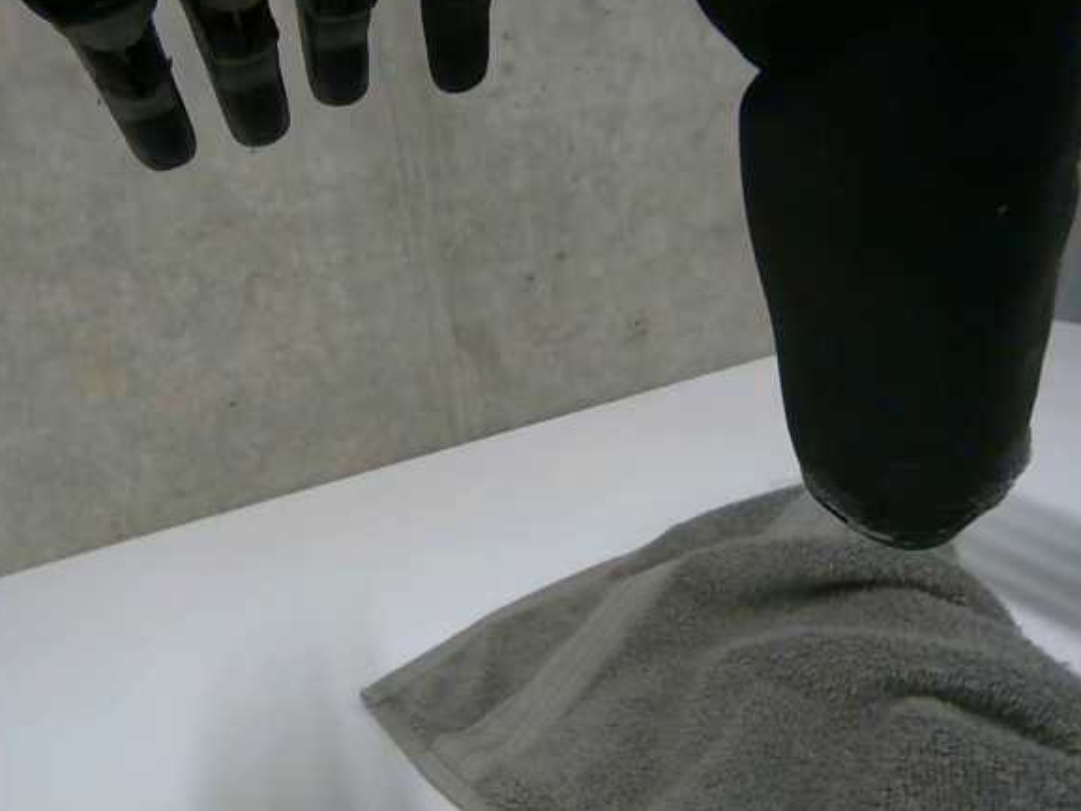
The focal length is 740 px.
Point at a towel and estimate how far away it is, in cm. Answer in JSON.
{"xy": [770, 662], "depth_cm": 32.8}
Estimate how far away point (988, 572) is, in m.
0.410
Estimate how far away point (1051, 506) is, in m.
0.459
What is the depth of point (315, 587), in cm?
53.8
